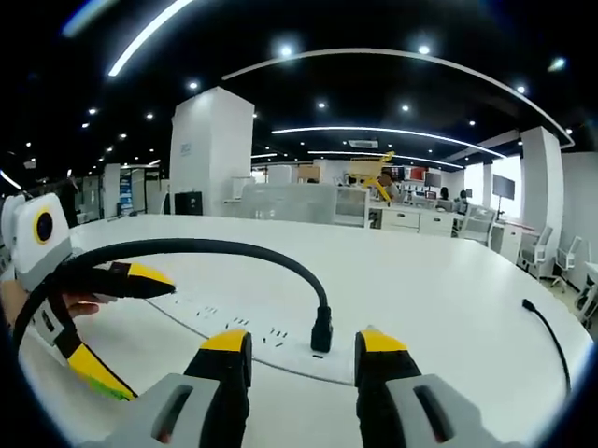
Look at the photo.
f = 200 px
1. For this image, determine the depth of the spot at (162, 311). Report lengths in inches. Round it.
7 inches.
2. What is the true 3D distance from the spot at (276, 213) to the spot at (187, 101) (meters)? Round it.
2.98 meters.
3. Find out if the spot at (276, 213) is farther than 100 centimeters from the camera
No.
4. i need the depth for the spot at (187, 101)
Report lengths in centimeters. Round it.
220 centimeters.
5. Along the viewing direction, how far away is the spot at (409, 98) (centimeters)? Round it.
246 centimeters.
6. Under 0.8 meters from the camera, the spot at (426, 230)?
No.
